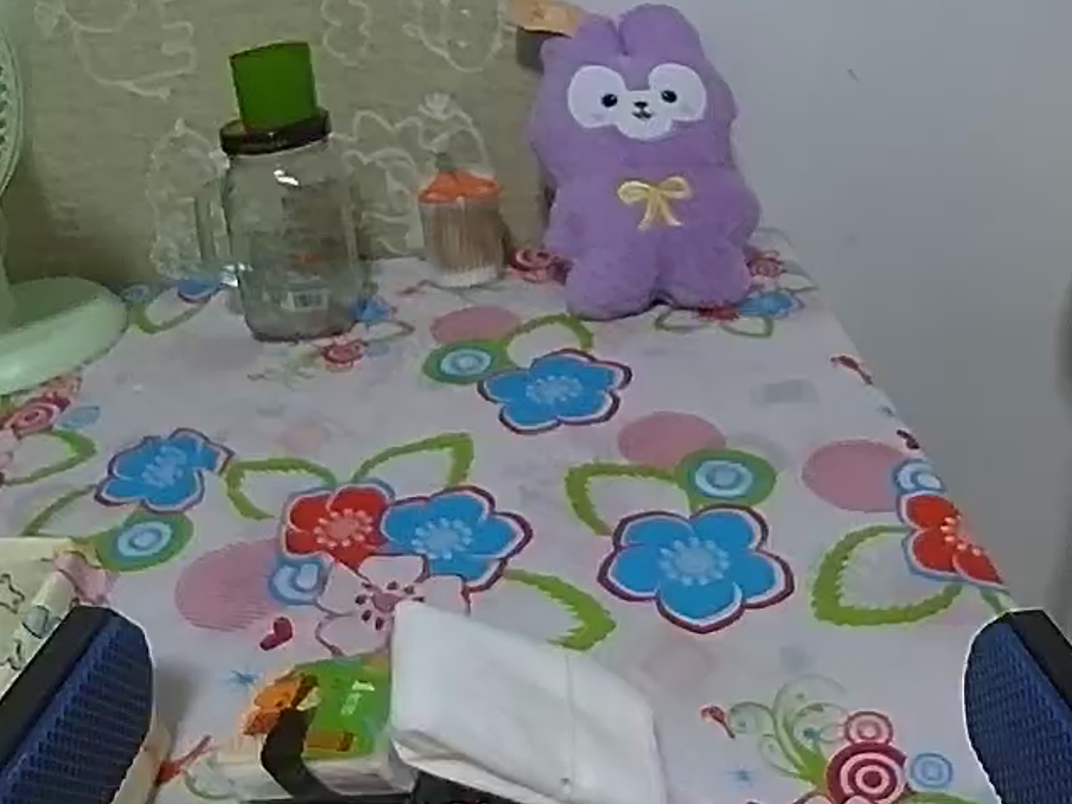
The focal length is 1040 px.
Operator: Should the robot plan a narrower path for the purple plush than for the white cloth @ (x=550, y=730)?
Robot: no
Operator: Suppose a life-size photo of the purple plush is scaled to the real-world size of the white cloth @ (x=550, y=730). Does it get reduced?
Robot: yes
